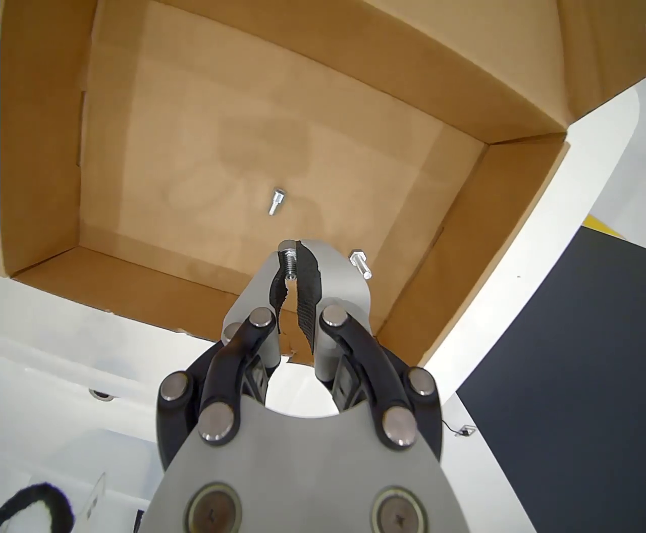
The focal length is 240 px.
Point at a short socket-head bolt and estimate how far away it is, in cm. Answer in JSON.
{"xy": [276, 200], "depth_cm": 19.5}
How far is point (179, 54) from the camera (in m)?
0.161
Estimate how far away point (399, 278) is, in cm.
22.8
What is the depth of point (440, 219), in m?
0.206
